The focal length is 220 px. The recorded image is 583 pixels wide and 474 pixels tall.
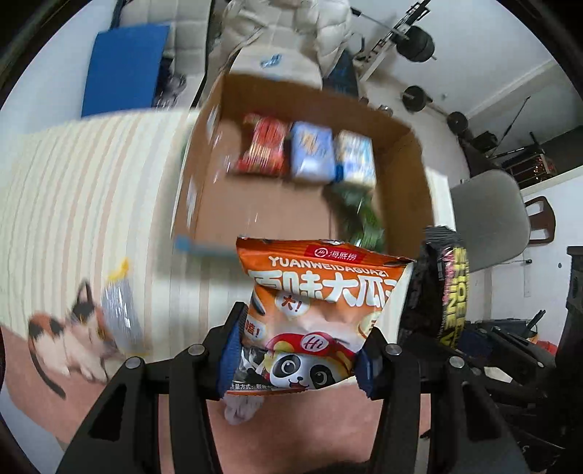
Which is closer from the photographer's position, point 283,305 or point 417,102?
point 283,305

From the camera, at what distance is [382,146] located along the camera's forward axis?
404 millimetres

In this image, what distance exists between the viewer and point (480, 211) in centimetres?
69.4

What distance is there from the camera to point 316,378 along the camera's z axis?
8.3 cm

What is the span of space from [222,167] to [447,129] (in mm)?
2759

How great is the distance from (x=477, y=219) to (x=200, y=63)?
4.510ft

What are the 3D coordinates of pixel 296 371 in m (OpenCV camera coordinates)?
(0.002, 0.052, 0.084)

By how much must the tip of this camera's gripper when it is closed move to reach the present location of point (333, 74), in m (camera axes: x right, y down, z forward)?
(0.295, -1.274, 1.109)

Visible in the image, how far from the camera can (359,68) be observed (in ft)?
4.781

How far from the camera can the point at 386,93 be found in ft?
5.324

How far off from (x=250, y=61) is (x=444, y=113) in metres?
2.350

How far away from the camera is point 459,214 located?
0.789 metres

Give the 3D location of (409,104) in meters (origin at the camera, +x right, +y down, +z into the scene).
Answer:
(1.121, -1.368, 1.612)

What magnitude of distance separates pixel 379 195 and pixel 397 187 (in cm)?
4.9

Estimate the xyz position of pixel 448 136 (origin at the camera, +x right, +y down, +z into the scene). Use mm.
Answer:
(1781, -1258, 1865)

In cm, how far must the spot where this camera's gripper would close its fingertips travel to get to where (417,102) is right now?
227.2

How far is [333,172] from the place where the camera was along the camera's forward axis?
35.4 cm

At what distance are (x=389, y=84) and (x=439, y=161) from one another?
0.937 m

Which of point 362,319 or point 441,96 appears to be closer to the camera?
point 362,319

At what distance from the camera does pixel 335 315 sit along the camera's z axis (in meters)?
0.079

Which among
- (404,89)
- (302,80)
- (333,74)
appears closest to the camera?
(302,80)

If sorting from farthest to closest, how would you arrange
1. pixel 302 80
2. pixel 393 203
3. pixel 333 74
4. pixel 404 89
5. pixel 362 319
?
1. pixel 404 89
2. pixel 333 74
3. pixel 302 80
4. pixel 393 203
5. pixel 362 319

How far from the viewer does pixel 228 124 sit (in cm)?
37.4

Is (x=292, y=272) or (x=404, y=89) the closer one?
(x=292, y=272)

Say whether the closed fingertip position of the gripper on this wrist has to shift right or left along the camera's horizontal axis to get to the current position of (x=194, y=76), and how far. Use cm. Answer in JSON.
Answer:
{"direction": "left", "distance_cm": 44.1}

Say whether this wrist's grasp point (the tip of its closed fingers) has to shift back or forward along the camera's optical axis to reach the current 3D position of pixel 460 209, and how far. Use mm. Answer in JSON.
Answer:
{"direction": "forward", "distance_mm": 646}
